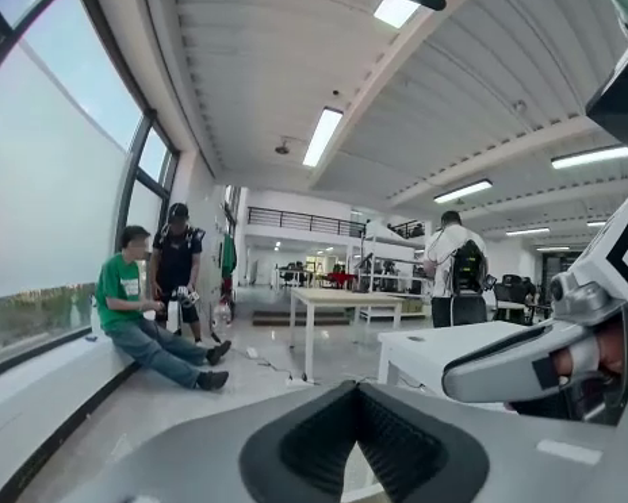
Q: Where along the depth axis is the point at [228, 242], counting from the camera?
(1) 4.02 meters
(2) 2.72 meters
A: (1)
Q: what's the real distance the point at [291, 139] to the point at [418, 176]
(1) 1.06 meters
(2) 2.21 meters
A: (2)
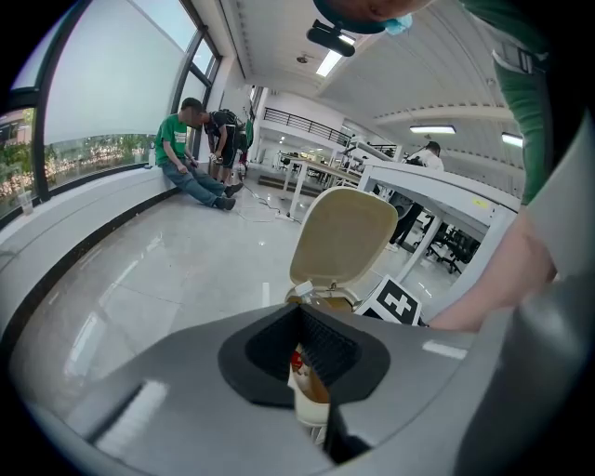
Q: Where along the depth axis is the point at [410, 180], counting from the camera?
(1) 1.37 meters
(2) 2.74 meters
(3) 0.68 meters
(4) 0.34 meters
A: (4)
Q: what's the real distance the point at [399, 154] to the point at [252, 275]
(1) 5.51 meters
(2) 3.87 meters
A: (1)
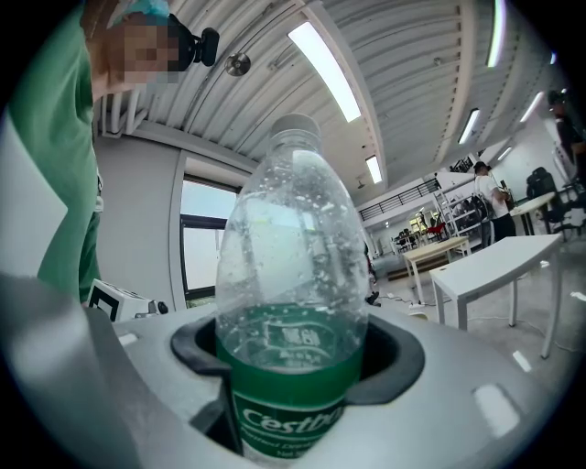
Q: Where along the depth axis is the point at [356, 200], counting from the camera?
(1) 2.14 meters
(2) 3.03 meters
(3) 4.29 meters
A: (3)
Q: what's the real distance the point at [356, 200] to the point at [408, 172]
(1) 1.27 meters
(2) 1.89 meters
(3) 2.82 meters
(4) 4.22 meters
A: (2)
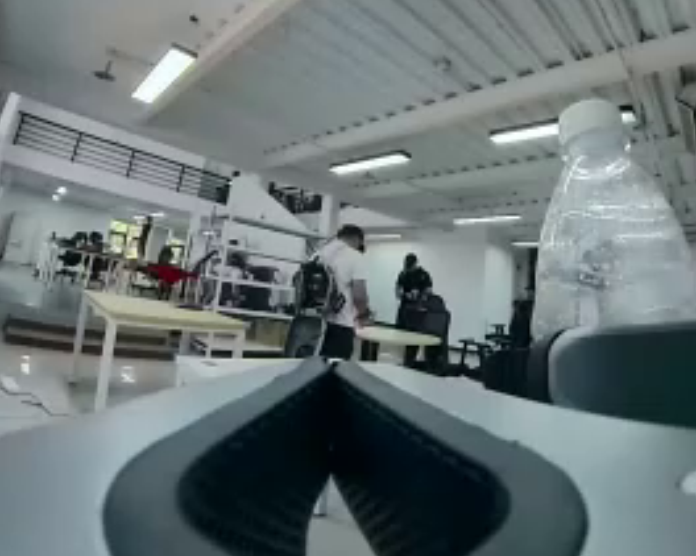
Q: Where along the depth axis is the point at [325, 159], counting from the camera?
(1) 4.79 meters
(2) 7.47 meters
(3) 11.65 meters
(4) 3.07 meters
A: (1)
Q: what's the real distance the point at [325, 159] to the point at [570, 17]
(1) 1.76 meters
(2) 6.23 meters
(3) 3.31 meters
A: (3)
